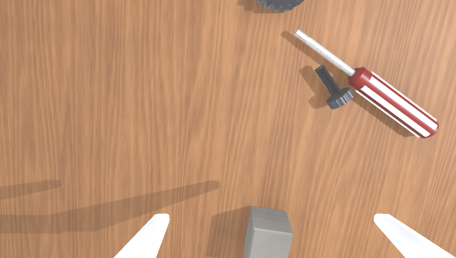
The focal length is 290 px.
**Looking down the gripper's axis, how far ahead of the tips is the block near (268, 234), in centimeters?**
About 5.9 centimeters

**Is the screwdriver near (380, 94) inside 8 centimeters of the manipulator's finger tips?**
No

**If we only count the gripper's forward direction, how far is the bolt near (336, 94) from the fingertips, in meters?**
About 0.080 meters

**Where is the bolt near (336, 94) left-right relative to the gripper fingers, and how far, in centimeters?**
5.8 centimeters right

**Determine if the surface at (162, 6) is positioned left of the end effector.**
Yes

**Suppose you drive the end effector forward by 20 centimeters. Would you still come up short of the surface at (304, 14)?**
No

